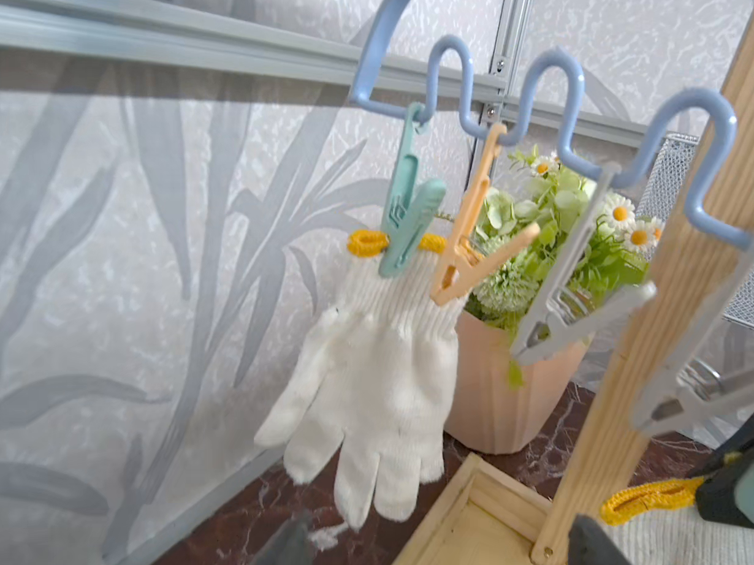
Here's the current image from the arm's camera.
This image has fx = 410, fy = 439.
To reach the white glove seen at x=344, y=400, the hand has to go left.
Measured along the approach axis, the fingertips are short of the white glove seen at x=344, y=400 by 0.141 m.
